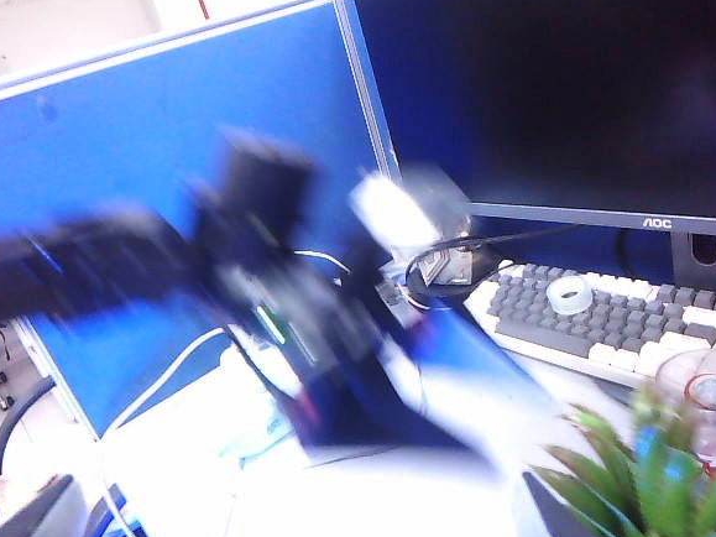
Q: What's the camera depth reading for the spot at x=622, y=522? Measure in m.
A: 0.228 m
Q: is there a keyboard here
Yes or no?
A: yes
